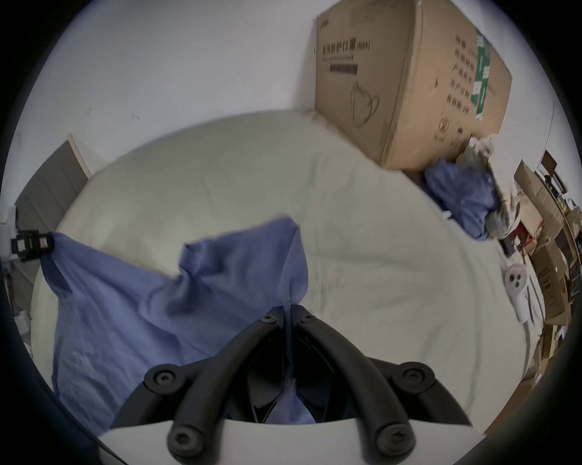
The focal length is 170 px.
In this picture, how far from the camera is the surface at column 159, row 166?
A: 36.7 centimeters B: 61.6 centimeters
A
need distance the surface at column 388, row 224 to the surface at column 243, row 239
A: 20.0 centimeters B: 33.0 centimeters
A
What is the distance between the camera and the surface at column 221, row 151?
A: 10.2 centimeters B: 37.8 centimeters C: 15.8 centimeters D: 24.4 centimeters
B
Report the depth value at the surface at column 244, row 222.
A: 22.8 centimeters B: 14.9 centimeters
A
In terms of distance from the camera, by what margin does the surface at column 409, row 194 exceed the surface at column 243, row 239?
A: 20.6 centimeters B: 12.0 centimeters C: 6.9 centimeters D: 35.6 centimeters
C
